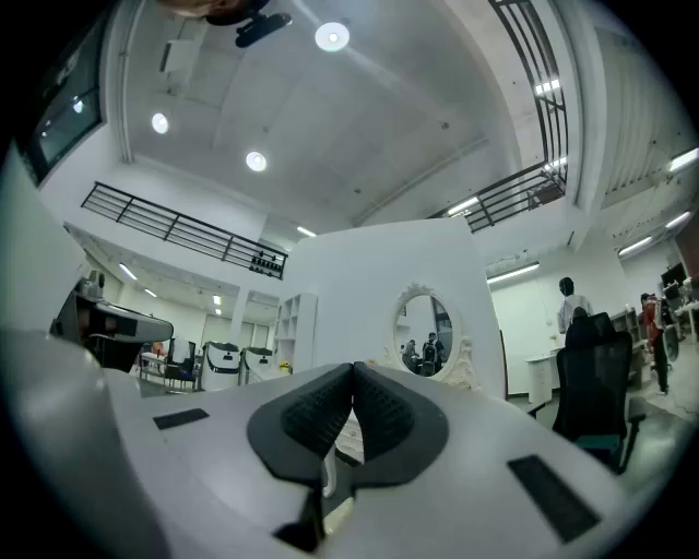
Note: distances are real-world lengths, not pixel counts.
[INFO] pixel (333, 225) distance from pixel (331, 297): 5.08 m.
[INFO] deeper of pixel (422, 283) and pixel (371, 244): Pixel (371, 244).
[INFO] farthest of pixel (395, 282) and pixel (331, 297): Pixel (331, 297).
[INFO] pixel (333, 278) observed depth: 2.27 m.
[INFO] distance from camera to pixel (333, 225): 6.59 m.
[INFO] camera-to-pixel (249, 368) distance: 2.39 m.
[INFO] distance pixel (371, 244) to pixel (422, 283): 0.84 m.
